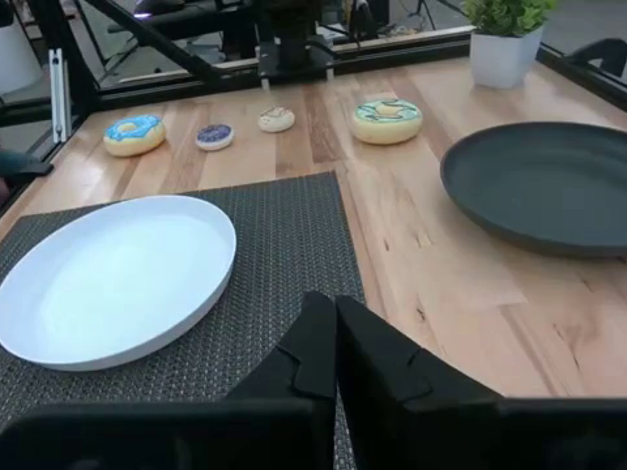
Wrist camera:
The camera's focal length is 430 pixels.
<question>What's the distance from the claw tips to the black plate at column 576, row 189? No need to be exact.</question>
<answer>roughly 36 cm</answer>
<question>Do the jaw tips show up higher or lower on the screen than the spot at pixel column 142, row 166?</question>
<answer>lower</answer>
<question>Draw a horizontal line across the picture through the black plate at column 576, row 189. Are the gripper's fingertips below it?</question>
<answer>yes</answer>
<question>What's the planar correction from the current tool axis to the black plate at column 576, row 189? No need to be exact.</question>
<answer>right 23 cm / down 3 cm</answer>
